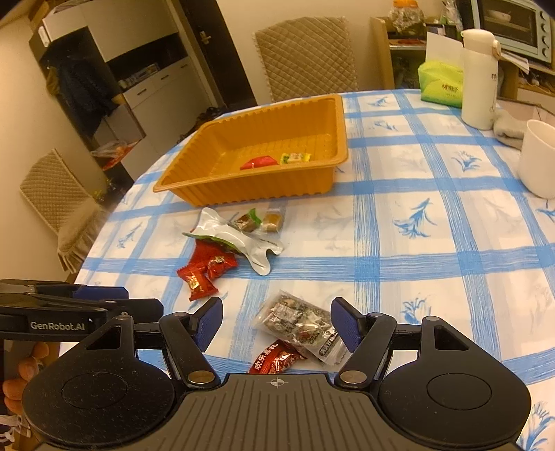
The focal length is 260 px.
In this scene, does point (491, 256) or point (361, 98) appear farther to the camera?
point (361, 98)

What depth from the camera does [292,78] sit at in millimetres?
1048

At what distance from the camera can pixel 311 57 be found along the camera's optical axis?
0.954 meters

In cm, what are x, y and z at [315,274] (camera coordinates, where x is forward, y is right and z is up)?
(25.8, 3.8, -3.4)

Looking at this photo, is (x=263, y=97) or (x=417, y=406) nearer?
(x=417, y=406)

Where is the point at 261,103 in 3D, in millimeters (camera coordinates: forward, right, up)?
(1417, -98, 825)

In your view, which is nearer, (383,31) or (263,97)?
(383,31)

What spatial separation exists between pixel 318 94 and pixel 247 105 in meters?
2.062

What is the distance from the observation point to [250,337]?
9.19 inches

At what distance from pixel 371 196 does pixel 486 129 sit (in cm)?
30.3

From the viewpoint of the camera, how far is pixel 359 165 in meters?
0.349

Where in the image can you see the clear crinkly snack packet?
(295, 321)

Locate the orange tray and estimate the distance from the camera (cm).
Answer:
(194,180), 32.1 cm

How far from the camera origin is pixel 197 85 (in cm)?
264.0

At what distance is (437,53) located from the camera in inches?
14.01

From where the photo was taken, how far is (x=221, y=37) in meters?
2.333

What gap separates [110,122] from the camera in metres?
1.899

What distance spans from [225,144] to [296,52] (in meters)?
0.834

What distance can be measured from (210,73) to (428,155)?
328.0cm
